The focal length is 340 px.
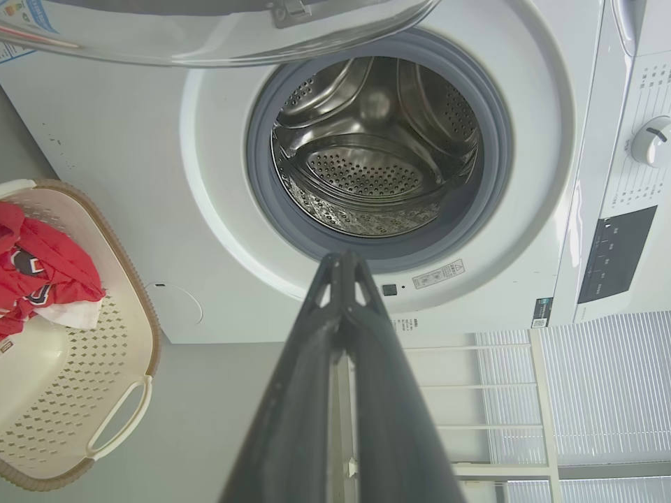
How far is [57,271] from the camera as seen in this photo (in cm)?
39.8

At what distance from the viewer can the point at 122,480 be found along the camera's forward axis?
60.8 centimetres

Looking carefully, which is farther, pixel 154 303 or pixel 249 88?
pixel 154 303

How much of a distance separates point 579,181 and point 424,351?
5.684ft

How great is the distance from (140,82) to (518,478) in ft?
7.647

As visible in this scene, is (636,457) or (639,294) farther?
(636,457)

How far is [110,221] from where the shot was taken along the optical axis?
0.542 m

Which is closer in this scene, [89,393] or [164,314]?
[89,393]

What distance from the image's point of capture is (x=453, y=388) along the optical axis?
1.951 m

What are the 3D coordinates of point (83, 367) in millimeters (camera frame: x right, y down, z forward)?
(-367, 169, 508)

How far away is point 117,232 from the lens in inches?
21.80

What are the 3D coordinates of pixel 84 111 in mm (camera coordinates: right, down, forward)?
(-325, -182, 442)

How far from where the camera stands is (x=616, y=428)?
5.239ft

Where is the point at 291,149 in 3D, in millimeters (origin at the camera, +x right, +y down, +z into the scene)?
(-108, -253, 855)

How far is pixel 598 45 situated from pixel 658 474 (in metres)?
2.218

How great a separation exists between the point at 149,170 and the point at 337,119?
1.499ft

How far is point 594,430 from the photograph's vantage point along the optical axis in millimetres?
1645

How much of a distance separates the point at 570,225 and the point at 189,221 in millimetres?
543

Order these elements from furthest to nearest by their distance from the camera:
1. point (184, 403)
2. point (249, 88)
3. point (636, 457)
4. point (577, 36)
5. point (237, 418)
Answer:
1. point (636, 457)
2. point (237, 418)
3. point (184, 403)
4. point (249, 88)
5. point (577, 36)

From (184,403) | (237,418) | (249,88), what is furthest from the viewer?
(237,418)

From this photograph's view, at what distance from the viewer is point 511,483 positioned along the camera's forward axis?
1.807 m

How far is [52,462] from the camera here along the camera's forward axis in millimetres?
380

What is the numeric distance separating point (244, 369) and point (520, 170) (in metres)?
0.918
